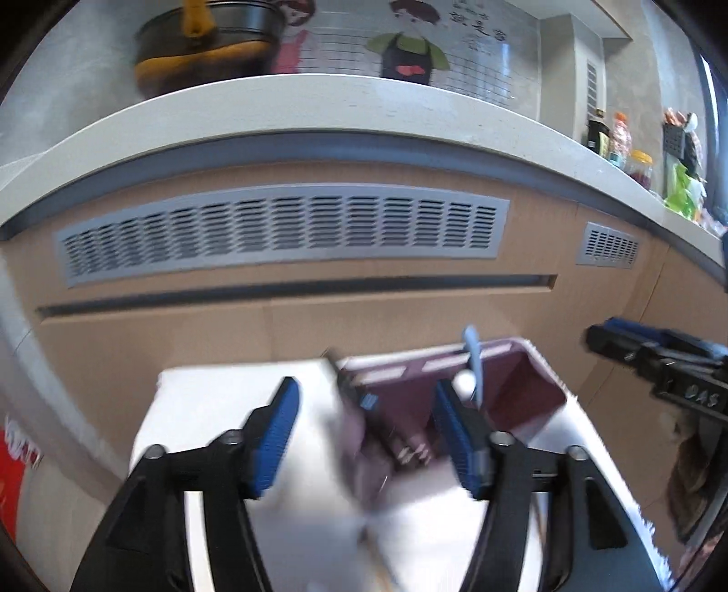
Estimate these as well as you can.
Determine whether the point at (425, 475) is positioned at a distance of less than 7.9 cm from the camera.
no
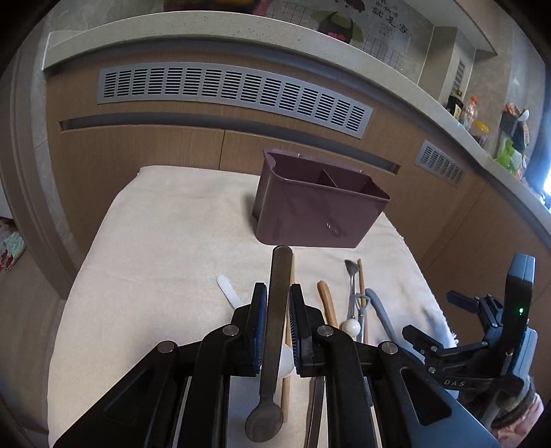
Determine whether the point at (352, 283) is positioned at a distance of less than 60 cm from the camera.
yes
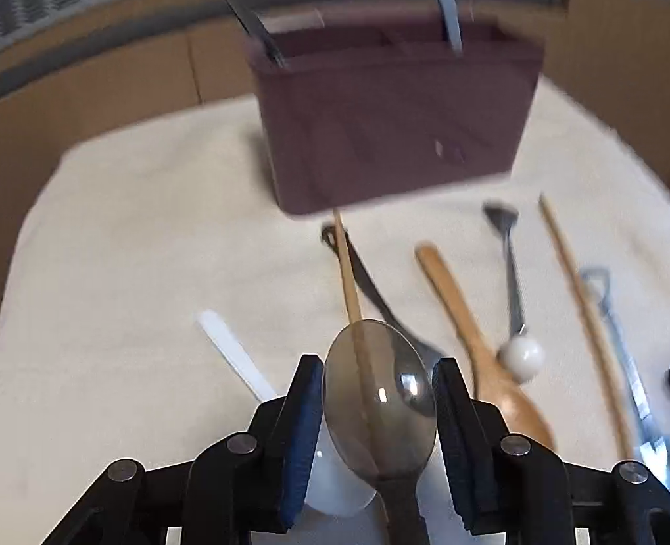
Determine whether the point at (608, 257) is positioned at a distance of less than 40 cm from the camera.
yes
